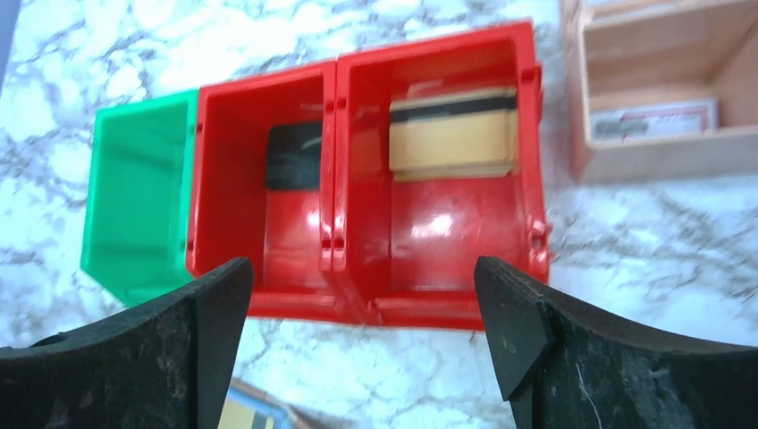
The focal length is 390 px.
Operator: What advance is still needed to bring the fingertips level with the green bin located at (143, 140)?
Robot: 20.7 centimeters.
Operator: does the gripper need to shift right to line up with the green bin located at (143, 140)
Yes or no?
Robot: No.
